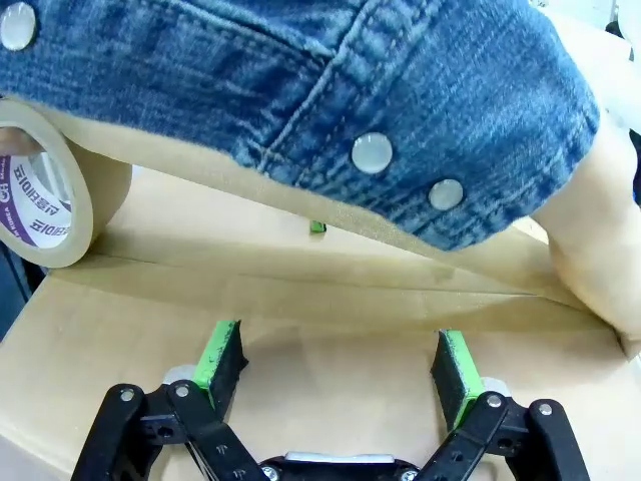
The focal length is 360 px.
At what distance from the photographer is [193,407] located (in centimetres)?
9.2

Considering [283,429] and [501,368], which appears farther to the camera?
[501,368]

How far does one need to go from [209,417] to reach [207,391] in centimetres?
1.7

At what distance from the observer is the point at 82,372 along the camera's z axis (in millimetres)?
134

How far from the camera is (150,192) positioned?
0.846ft

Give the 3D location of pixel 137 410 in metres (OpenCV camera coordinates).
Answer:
(-0.052, 0.047, 0.088)

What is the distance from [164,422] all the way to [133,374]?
0.06 metres

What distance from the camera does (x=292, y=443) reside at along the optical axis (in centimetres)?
12.2

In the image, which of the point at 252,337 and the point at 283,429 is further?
the point at 252,337

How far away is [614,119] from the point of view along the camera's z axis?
41.1cm

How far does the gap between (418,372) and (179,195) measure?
0.20 m

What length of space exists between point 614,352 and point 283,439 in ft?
0.60

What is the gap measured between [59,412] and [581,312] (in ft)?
0.92

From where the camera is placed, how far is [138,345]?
0.493ft

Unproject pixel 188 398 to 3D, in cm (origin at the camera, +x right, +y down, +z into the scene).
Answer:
(-3.9, 4.5, 9.5)

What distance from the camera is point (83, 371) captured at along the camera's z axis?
13.5cm

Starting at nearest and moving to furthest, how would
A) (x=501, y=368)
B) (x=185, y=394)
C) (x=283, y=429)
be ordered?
(x=185, y=394)
(x=283, y=429)
(x=501, y=368)

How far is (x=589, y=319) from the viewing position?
0.17m

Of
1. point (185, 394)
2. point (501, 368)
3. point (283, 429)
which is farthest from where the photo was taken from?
point (501, 368)

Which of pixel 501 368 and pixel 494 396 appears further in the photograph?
pixel 501 368

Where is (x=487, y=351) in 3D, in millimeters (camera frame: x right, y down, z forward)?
(80, 51, 157)

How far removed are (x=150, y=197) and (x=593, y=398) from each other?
30.9cm

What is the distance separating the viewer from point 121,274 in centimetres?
18.6
